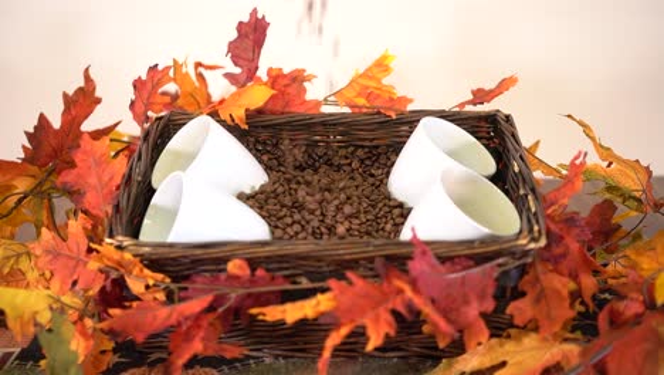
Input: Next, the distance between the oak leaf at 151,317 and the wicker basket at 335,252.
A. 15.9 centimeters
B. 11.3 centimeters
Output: A. 15.9 centimeters
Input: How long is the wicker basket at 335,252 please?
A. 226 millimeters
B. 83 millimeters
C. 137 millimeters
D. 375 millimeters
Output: D. 375 millimeters
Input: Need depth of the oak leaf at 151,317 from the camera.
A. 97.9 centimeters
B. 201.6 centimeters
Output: A. 97.9 centimeters
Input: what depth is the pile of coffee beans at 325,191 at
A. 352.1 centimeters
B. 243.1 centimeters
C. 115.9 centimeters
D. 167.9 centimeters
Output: C. 115.9 centimeters
